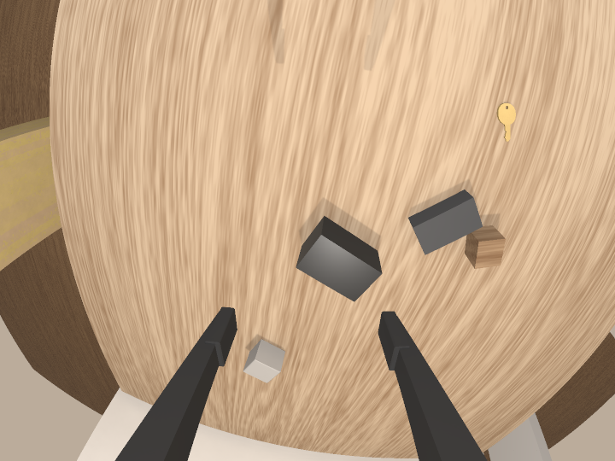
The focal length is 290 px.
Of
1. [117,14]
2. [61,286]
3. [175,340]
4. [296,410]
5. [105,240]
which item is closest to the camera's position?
[117,14]

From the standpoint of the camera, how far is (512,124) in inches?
9.77

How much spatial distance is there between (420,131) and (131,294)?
49.6cm

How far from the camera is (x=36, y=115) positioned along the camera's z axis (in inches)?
44.63

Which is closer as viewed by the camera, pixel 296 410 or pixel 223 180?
pixel 223 180

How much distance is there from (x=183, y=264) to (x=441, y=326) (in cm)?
38.4

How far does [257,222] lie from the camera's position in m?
0.34

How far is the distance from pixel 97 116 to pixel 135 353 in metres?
0.49

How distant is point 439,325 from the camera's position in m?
0.38

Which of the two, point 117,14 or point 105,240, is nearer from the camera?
point 117,14

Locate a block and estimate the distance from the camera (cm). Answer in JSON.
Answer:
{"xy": [339, 259], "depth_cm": 29.2}

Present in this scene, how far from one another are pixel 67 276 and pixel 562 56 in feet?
8.75

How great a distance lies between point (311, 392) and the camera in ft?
1.58

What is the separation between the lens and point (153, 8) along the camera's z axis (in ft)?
0.76

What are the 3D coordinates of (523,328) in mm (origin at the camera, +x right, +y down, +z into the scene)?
(359, 163, 368)

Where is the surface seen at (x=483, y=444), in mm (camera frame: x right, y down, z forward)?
(525, 637, 580)

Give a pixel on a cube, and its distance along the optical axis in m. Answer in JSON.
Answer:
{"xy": [484, 247], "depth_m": 0.279}

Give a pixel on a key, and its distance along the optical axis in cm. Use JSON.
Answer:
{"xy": [506, 118], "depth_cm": 24.4}

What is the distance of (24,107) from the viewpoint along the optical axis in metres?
1.11

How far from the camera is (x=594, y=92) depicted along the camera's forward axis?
20.4 centimetres
